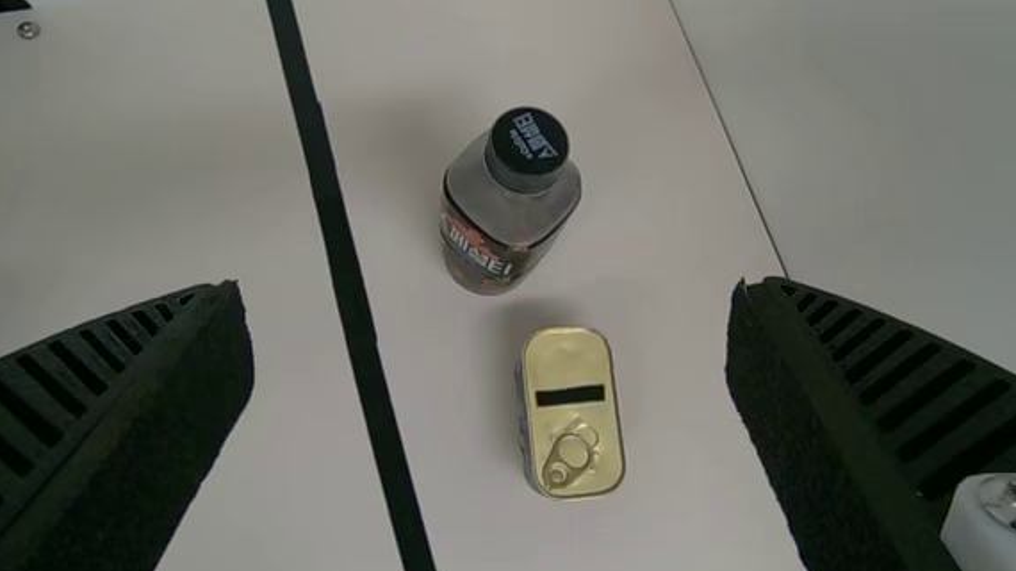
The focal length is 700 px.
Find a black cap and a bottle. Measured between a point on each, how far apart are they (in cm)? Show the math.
Black cap: at (528, 147), depth ≈ 33.7 cm
Bottle: at (512, 188), depth ≈ 34.5 cm
Offset across the image ≈ 2.1 cm
Depth offset = 34.5 − 33.7 = 0.8 cm
Distance = √(offset across the image² + depth offset²) = √(2.1² + 0.8²) = 2.2 cm
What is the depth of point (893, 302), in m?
0.44
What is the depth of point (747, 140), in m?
0.54
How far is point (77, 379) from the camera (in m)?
0.09
